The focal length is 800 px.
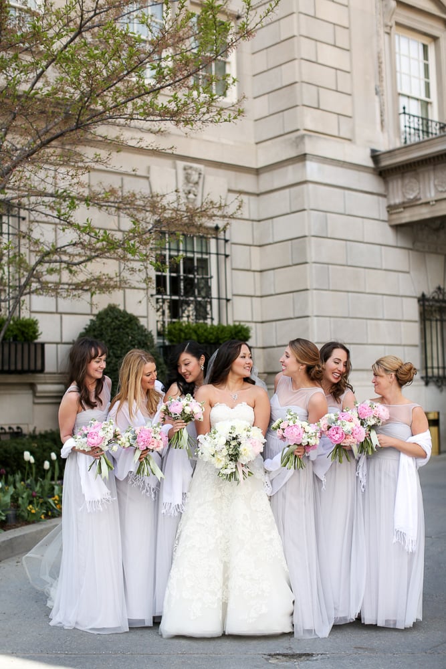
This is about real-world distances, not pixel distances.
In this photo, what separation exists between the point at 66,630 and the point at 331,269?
10259mm

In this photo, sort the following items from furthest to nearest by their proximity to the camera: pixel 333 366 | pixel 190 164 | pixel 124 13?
pixel 190 164
pixel 124 13
pixel 333 366

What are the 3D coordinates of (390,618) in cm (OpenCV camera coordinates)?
(122, 207, 582)

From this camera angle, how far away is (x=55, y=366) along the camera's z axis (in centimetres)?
1291

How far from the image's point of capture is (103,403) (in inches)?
253

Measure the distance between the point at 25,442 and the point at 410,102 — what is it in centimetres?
1126

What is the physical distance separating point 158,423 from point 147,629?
153cm

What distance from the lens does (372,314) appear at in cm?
1559

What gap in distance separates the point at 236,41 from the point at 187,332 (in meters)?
6.46

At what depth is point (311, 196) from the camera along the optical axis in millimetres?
14898

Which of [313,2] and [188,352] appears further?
[313,2]

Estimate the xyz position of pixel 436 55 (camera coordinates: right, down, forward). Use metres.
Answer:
(4.74, -6.18, 17.66)

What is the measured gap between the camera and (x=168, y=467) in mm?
6145

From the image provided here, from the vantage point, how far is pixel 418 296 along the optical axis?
16547 millimetres

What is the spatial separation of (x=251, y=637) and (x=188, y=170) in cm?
1056

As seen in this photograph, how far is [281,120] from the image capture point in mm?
15305

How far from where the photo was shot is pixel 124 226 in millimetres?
13891

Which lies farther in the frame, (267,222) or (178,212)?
(267,222)

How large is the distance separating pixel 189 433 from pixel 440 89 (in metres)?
13.8

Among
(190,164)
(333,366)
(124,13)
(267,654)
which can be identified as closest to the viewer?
(267,654)

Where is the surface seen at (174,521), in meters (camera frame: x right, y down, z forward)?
(-0.37, 1.43, 6.09)

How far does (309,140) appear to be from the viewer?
48.8ft

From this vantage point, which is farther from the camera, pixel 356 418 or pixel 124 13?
pixel 124 13
